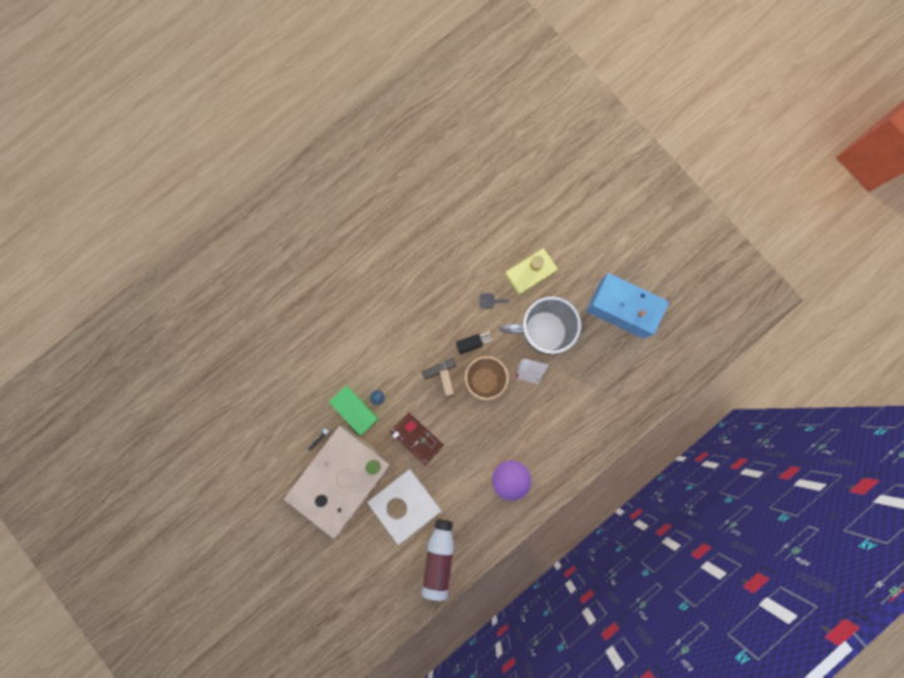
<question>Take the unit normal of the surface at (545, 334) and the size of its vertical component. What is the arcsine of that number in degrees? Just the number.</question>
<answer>90</answer>
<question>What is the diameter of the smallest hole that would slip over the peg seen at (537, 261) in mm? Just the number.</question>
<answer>23</answer>
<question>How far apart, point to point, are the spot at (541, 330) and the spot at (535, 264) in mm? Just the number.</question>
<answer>121</answer>
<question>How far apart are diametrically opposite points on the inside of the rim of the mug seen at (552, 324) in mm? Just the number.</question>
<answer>86</answer>
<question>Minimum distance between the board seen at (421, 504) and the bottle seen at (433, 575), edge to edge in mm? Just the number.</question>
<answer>7</answer>
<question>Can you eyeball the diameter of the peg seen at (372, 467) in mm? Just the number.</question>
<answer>24</answer>
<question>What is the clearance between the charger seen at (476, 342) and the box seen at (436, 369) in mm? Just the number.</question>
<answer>14</answer>
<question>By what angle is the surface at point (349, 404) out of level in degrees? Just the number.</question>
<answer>0</answer>
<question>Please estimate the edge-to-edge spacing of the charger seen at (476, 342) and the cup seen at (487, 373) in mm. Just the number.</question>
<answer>26</answer>
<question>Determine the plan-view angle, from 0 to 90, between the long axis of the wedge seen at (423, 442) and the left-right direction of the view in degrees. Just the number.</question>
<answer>43</answer>
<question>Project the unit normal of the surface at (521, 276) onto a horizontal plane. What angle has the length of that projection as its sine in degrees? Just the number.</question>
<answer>1</answer>
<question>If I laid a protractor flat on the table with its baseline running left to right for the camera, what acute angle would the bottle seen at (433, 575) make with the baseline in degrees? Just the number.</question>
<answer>82</answer>
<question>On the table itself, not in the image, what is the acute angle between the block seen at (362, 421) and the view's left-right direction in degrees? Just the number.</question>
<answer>46</answer>
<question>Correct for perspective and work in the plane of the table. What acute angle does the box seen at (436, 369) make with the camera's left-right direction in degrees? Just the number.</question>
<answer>23</answer>
